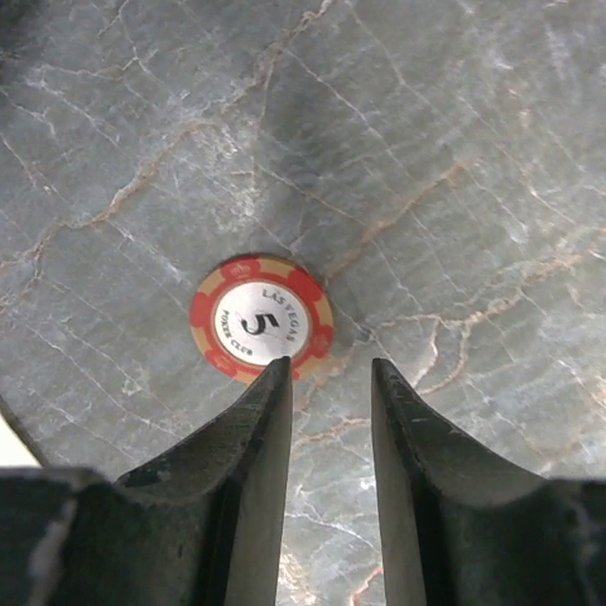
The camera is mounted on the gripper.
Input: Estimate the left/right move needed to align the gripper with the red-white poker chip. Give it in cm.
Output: 1.9 left
